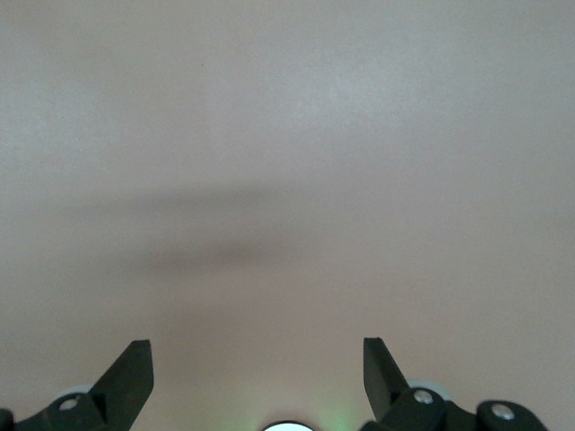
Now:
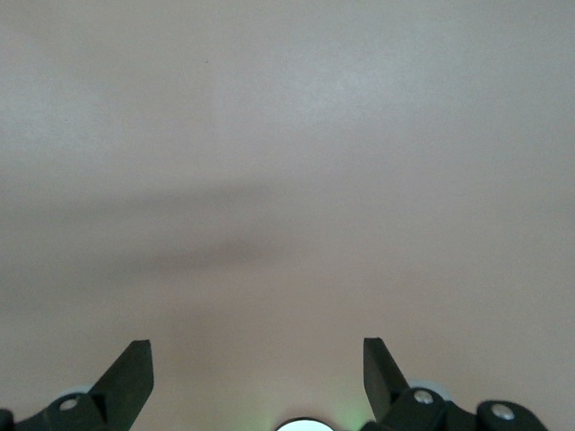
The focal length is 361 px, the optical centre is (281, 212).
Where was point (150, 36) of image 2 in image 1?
[147, 38]
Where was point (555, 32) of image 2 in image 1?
[546, 46]
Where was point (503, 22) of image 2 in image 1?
[496, 35]
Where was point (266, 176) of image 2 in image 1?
[257, 179]
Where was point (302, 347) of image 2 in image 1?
[289, 350]
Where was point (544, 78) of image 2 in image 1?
[536, 91]
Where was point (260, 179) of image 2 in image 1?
[252, 182]
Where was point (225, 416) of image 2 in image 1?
[211, 416]
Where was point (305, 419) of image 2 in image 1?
[290, 422]
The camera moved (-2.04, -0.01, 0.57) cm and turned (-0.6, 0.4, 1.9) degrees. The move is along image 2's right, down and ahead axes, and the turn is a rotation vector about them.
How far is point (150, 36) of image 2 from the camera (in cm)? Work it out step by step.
In image 1: (147, 38)
Lens distortion: small
With the camera's turn undone = (147, 38) rotated by (0.6, -0.4, -1.9) degrees = (138, 37)
Shift in x = 138 − 150 = -12 px
Pixels from centre = 138 − 281 = -143 px
Depth = (focal length × move right − pixels from centre × move ahead) / shift = (361 × (-2.04) − (-143) × 0.57) / (-12) = (-736.44 − (-81.51)) / (-12) = -654.93 / (-12) = 54.6 cm
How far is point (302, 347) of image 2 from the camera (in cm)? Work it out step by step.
In image 1: (289, 350)
Lens distortion: small
With the camera's turn undone = (289, 350) rotated by (0.6, -0.4, -1.9) degrees = (291, 345)
Shift in x = 291 − 302 = -11 px
Pixels from centre = 291 − 281 = 10 px
Depth = (focal length × move right − pixels from centre × move ahead) / shift = (361 × (-2.04) − 10 × 0.57) / (-11) = (-736.44 − 5.7) / (-11) = -742.14 / (-11) = 67.5 cm
